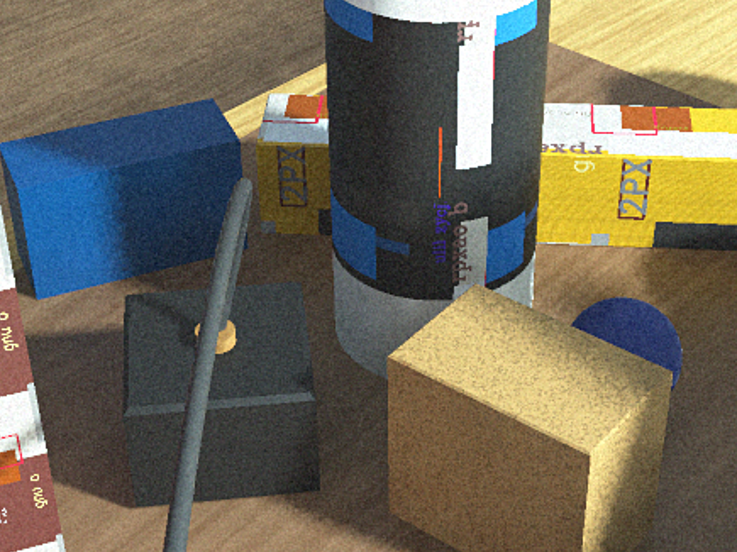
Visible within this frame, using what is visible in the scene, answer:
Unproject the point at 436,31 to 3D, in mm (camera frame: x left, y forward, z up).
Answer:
(-21, 506, 77)

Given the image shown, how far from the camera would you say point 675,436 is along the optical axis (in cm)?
57.0

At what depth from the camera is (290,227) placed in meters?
0.670

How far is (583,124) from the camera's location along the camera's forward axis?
654 mm

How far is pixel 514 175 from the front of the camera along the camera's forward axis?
0.550m

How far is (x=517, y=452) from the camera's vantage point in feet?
1.586

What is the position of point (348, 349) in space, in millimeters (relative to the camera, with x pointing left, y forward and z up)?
(8, 608, -28)

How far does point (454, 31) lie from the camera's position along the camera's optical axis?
50.6 centimetres

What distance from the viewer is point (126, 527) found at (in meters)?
0.539

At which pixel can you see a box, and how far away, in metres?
[526, 442], 0.478 metres

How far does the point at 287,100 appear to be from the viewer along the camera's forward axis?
67.2cm

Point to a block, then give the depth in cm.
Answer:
(121, 195), 62.6 cm
